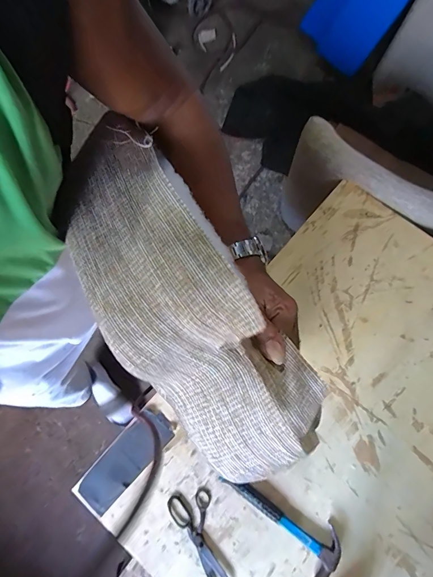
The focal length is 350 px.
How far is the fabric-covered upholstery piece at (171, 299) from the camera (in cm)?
33.3
